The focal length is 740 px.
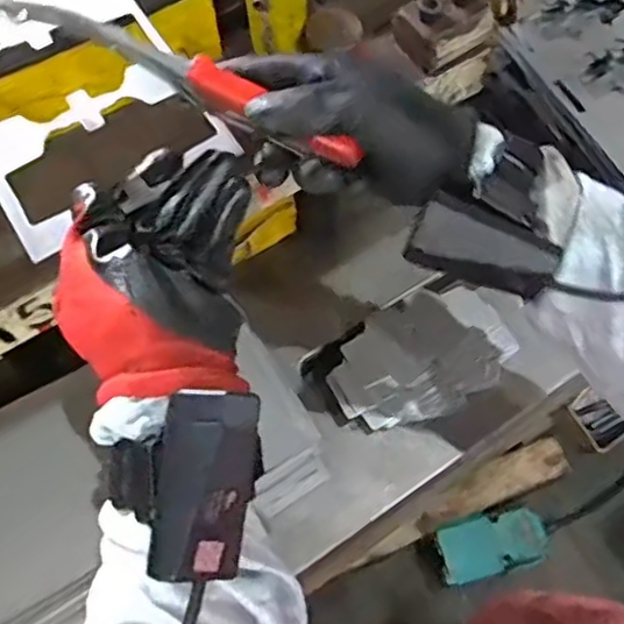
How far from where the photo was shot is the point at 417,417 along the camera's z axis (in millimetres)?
545

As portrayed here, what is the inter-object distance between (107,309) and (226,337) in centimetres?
5.9

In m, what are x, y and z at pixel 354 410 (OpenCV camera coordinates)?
(0.032, 0.071, 0.545)

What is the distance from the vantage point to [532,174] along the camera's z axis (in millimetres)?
356

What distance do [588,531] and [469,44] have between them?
124.9cm

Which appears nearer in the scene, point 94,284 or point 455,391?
point 94,284

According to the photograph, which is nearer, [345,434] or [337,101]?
[337,101]

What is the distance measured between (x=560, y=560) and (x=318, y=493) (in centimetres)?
114.6

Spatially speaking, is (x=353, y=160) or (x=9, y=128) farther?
(x=9, y=128)

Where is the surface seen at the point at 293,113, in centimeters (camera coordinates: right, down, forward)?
(-0.8, -9.3, 34.3)

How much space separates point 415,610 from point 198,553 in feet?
3.83

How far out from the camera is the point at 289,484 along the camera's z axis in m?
0.53

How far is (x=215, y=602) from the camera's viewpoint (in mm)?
320

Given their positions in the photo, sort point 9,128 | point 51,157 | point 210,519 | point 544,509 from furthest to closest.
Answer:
point 544,509
point 51,157
point 9,128
point 210,519

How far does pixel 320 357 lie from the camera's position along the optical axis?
581 mm

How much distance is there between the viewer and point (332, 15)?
51.3cm

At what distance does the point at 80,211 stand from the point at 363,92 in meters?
0.15

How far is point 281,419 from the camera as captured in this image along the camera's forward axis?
0.55 meters

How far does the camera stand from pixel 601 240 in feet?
1.15

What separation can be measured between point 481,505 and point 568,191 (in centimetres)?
109.1

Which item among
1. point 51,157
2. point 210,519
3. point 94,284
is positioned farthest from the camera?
point 51,157

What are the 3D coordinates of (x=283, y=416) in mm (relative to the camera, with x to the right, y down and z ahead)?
(-19, 74, 545)

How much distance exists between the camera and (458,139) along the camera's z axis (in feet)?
1.15
